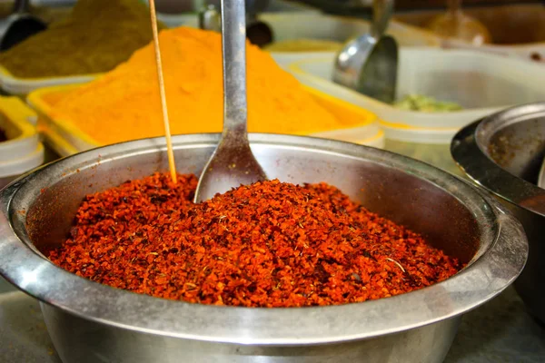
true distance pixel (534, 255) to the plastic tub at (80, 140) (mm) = 445
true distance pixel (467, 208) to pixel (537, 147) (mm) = 192
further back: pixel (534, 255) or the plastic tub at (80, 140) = plastic tub at (80, 140)
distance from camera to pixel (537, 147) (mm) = 830
